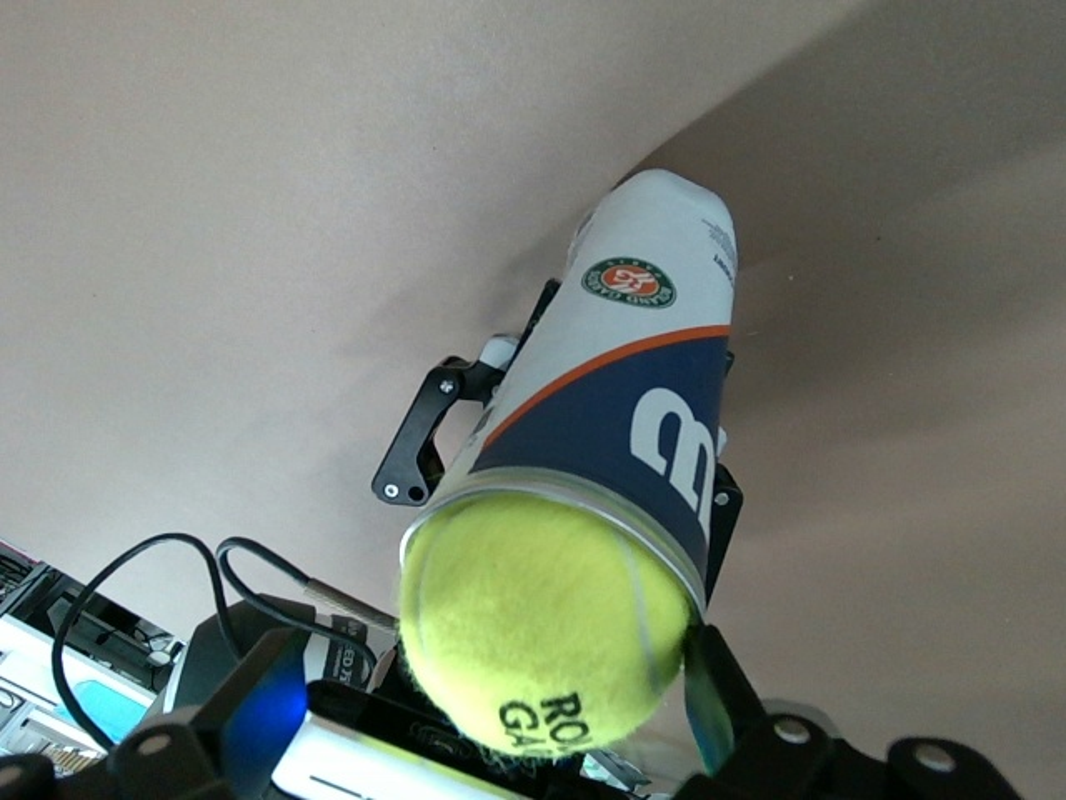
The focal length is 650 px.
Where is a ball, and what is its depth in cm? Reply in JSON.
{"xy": [542, 624], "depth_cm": 13.1}
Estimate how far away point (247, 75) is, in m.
0.308
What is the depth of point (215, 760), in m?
0.110
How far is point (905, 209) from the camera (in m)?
0.269
